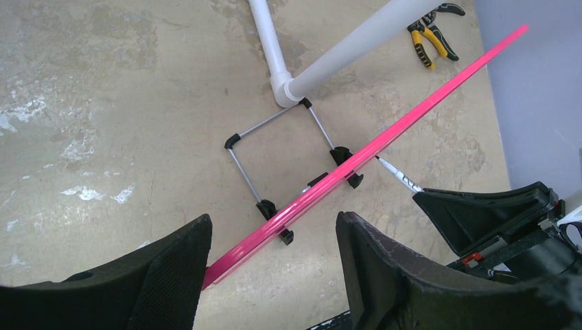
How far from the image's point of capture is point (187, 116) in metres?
0.398

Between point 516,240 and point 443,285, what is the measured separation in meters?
0.284

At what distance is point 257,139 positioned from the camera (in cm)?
43.7

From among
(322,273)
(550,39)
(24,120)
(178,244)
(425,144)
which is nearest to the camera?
(178,244)

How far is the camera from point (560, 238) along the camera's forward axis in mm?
270

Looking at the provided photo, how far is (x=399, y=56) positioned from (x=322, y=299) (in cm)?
46.6

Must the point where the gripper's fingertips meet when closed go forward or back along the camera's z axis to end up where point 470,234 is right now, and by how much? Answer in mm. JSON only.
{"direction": "forward", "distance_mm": 164}

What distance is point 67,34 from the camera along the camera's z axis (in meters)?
0.349

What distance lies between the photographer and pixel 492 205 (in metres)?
0.291

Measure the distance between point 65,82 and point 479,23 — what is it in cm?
84.1

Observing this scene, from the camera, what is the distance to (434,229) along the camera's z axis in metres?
0.573

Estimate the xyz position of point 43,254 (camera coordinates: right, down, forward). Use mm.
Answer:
(-278, 95, 321)

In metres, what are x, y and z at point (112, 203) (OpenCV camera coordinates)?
(-0.221, 0.043, 0.353)

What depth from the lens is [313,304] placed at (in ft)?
1.484

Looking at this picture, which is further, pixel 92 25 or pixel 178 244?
pixel 92 25

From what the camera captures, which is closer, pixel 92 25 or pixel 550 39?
pixel 92 25

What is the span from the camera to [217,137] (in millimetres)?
413

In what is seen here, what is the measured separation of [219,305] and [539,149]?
75.6 centimetres

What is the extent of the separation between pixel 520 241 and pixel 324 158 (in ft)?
0.918

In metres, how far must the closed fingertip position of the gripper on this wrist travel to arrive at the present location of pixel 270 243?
0.297

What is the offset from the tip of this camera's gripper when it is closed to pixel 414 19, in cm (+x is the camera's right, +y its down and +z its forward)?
(10.5, -14.4, 8.9)

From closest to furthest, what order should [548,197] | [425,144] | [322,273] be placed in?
1. [548,197]
2. [322,273]
3. [425,144]

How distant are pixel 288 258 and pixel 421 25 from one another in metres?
0.522

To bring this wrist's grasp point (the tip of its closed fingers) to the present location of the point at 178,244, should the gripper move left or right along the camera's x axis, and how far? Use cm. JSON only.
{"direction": "left", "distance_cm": 3.3}

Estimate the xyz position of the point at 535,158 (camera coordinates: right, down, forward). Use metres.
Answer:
(0.563, -0.021, 0.683)

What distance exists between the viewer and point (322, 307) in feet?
1.502

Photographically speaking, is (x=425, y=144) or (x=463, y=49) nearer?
(x=425, y=144)
